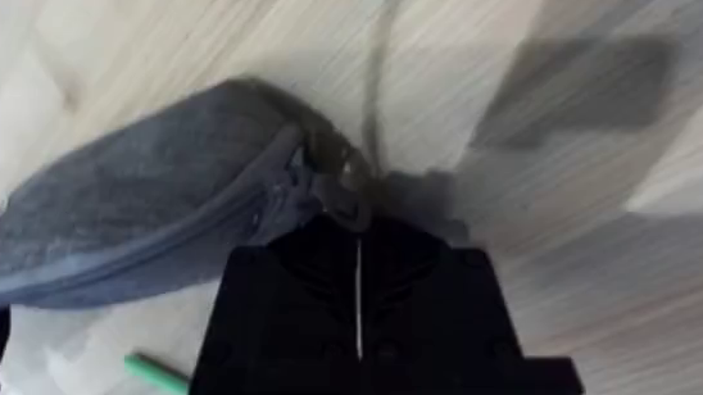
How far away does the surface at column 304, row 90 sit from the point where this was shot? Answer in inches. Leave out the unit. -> 7.8
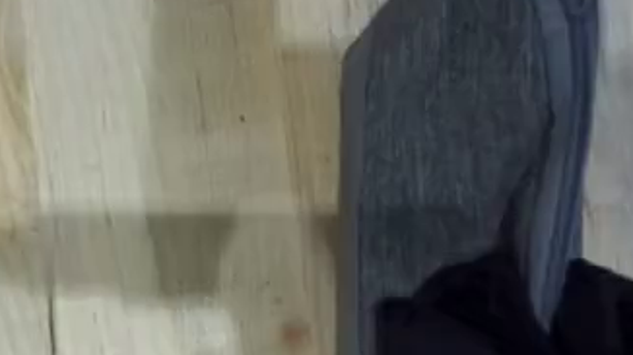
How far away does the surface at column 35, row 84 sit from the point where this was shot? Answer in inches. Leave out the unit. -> 10.6
